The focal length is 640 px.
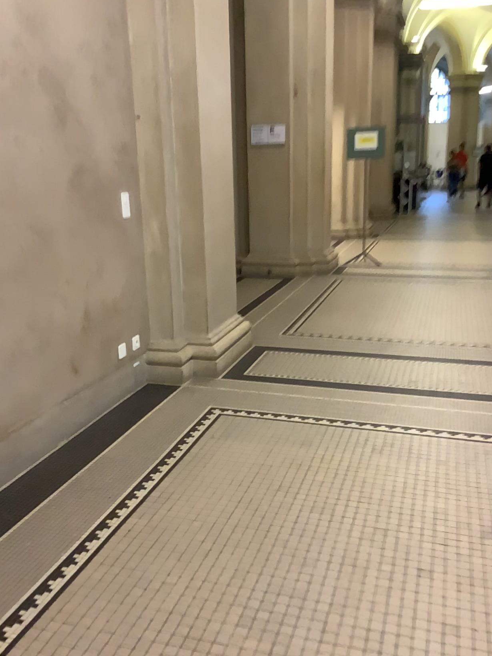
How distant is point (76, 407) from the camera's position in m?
3.49

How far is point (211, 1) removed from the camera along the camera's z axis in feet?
13.6

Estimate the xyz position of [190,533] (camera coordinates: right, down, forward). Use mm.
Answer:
(-214, 794, 2495)

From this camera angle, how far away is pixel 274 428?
346cm

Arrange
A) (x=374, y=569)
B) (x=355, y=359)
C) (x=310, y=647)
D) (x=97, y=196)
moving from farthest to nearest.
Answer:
1. (x=355, y=359)
2. (x=97, y=196)
3. (x=374, y=569)
4. (x=310, y=647)

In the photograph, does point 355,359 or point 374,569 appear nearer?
point 374,569

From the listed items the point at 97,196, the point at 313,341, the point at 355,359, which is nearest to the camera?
the point at 97,196

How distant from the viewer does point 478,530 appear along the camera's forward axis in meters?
2.45

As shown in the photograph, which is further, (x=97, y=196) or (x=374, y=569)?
(x=97, y=196)

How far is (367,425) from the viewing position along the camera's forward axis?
3.45 metres

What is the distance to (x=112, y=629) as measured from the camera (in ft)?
6.57

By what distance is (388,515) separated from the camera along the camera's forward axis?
101 inches

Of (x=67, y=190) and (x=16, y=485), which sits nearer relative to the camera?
(x=16, y=485)

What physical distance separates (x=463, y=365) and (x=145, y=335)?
2151mm

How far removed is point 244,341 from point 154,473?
2.04 m

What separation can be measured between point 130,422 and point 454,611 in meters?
2.06

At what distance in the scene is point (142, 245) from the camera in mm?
4105

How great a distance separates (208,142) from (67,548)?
2823 millimetres

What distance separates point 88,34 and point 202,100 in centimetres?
95

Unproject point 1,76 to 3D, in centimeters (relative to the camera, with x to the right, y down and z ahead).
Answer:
(-104, -107, 273)

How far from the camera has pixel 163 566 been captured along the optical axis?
230 cm

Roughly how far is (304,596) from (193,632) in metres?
0.38

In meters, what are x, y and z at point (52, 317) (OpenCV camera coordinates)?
(-0.96, -0.05, 3.21)
